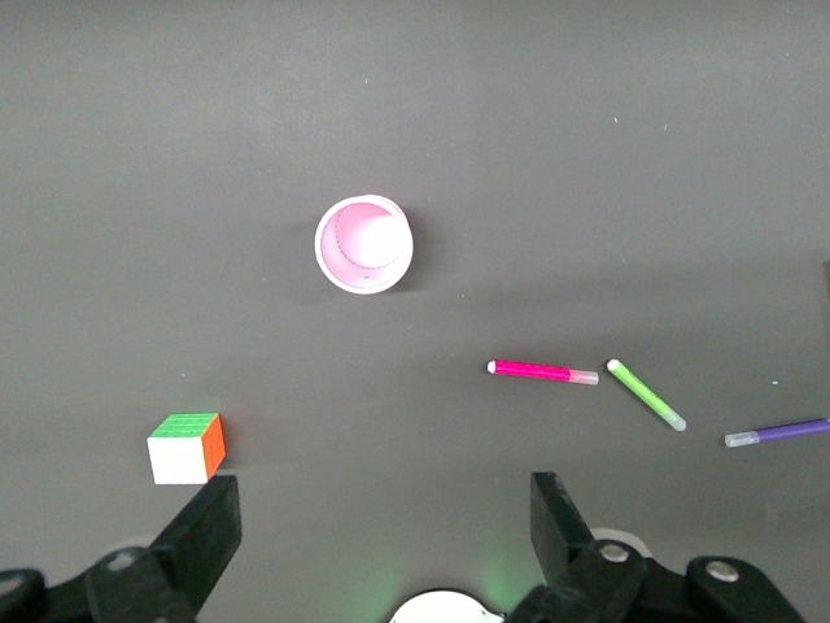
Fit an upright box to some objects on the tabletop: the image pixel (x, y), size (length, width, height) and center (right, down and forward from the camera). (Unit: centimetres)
pink cup: [365, 245]; [8.8, 8.7, 9.3]; [-4.9, -7.2, 51.6] cm

